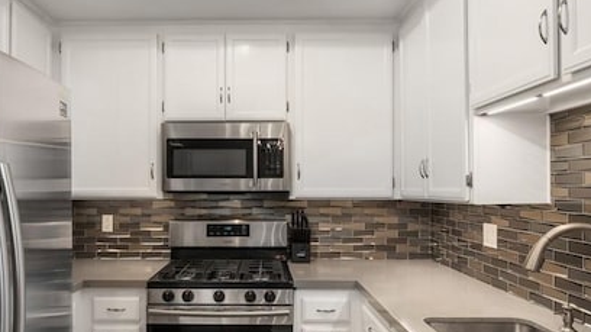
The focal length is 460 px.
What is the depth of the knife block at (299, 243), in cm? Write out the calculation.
Opposite edges: (300, 228), (299, 262)
Physical span ≈ 21.1 cm
Span in the image = sqrt((300 - 299)^2 + (262 - 228)^2) = 34 px
Depth = focal length * physical span / span in the image = 460 * 21.1 / 34 = 285.5 cm
